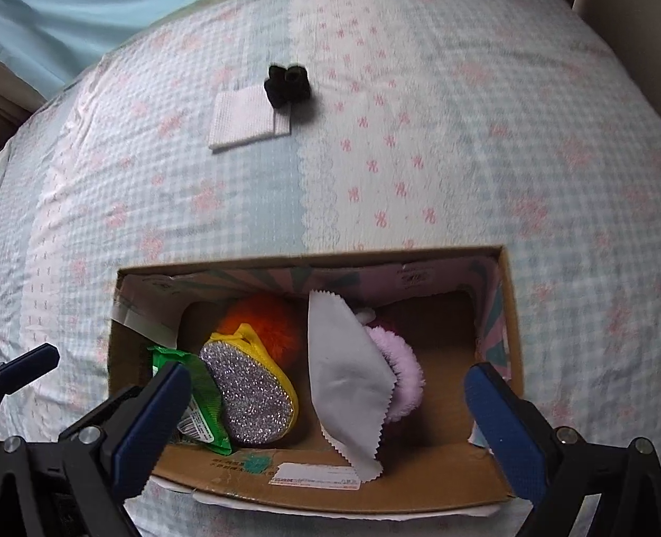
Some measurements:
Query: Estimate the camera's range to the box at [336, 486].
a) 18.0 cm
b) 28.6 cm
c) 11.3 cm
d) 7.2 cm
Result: a
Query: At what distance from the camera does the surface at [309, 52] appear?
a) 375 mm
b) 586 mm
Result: a
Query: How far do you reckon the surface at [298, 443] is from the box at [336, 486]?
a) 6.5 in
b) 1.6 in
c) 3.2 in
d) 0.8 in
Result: c
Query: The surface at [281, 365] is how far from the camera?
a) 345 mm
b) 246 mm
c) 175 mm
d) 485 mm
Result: b
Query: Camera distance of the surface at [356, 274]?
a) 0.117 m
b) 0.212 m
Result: b
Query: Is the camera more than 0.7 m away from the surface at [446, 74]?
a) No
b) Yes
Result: a
